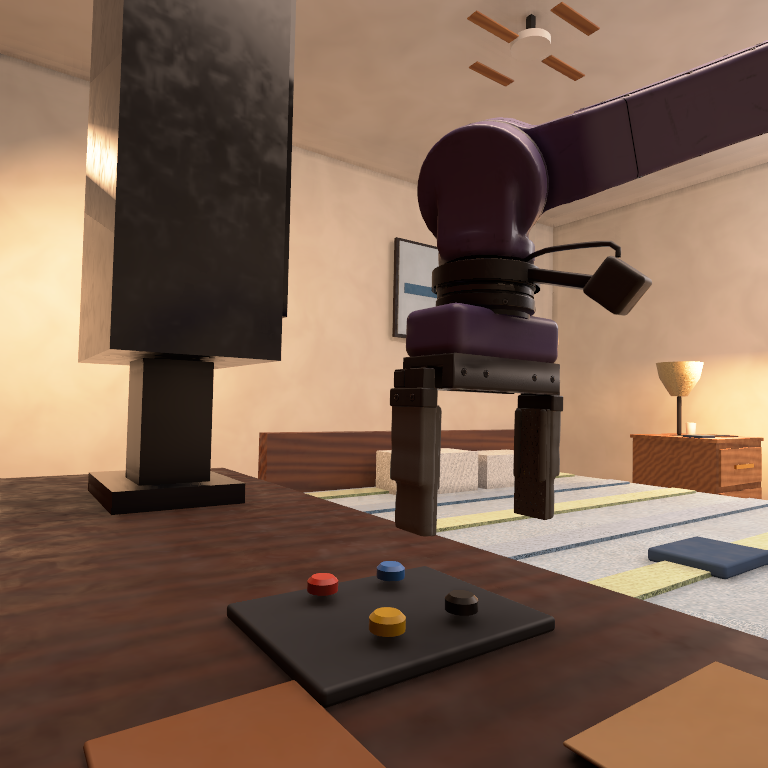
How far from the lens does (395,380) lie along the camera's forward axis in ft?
1.083

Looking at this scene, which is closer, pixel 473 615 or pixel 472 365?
pixel 472 365

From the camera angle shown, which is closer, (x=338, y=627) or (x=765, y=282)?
(x=338, y=627)

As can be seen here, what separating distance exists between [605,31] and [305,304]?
7.600 feet

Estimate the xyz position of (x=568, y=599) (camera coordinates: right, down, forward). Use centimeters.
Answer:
(14.6, 17.0, 43.4)

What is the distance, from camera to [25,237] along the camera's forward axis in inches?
114.62

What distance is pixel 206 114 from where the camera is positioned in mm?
724

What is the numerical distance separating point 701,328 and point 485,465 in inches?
105.51

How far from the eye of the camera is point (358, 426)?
4086mm

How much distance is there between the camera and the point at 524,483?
38.5cm

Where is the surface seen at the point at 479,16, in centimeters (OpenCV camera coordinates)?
(40.0, -154.0, 230.0)

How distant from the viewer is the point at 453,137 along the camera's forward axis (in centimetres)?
32.9

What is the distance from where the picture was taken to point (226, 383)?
11.544ft

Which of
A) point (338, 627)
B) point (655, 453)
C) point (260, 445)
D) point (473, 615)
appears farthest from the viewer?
point (655, 453)

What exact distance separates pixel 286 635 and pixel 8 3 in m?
3.312

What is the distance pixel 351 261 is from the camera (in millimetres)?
4078

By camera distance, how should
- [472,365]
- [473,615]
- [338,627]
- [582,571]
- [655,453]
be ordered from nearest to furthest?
[472,365]
[338,627]
[473,615]
[582,571]
[655,453]

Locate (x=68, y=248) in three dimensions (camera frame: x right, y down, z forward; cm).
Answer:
(-173.9, -74.7, 302.5)

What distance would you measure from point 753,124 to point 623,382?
4.801m

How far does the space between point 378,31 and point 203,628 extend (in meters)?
2.932

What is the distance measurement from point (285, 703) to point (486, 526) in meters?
1.607

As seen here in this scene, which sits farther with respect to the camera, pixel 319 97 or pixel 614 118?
pixel 319 97

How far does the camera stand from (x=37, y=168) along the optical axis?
2.948 meters
